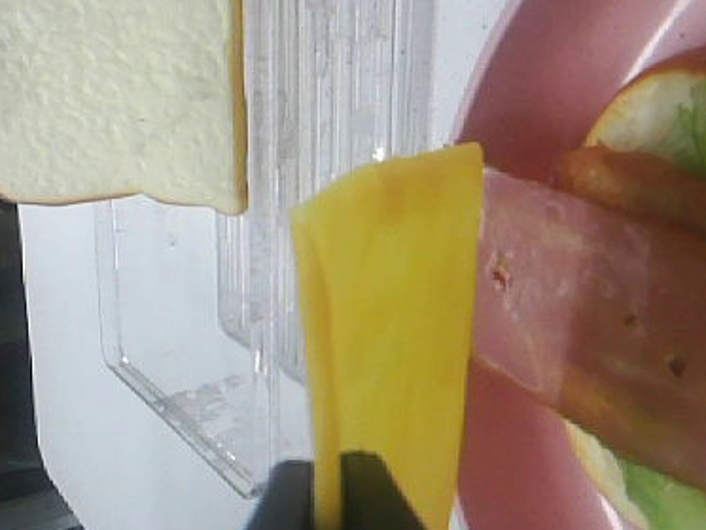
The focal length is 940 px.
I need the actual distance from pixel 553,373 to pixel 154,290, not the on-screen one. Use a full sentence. The Euclidean distance from pixel 553,373 to pixel 154,290 measures 276 mm.
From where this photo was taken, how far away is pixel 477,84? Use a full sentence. From where the picture was taken, pixel 477,84 is about 201 mm away.
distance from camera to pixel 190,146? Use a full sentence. Pixel 190,146 lies at roughly 331 mm from the camera.
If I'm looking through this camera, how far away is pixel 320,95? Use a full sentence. Pixel 320,95 appears at a camera distance of 307 mm.
